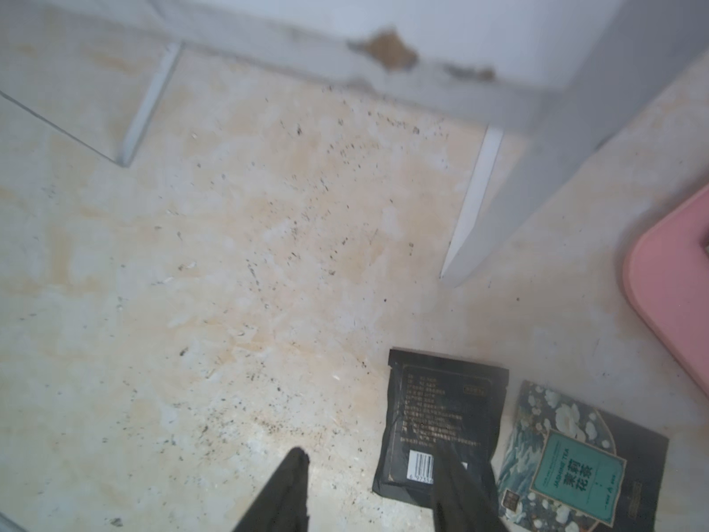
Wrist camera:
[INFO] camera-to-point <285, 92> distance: 0.25 m
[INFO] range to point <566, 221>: 0.20 m
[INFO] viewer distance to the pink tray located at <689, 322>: 0.17 m
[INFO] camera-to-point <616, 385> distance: 0.17 m
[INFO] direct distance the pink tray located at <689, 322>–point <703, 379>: 0.03 m
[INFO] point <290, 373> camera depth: 0.20 m
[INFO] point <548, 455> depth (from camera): 0.17 m
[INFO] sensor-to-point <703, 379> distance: 0.16 m
